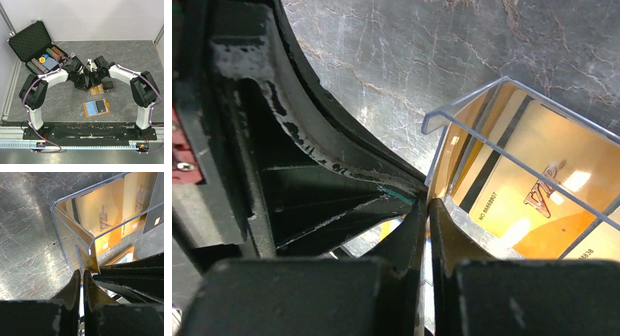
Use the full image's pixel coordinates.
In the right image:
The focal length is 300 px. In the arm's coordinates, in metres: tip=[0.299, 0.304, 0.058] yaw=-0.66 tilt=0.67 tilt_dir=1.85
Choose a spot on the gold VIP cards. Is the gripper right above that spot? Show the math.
Gold VIP cards: at (563, 182)
Spot straight below the gripper: (452, 183)
Gap right in the image ≈ 0.053 m
Gap up in the image ≈ 0.011 m
Image right, in the arm's axes = (cos(yaw), sin(yaw)) = (cos(-0.66), sin(-0.66)) = (0.790, -0.613)
Image up, in the arm's axes = (-sin(yaw), cos(yaw)) = (0.613, 0.790)
Move = gap right × image right + gap up × image up = 0.053 × (0.790, -0.613) + 0.011 × (0.613, 0.790) = (0.049, -0.024) m
New position = tip + move = (0.299, 0.304) + (0.049, -0.024) = (0.348, 0.280) m
Distance to move = √(0.049² + (-0.024)²) = 0.055 m
Lined up (within 0.02 m)? 0.055 ≥ 0.02, so no
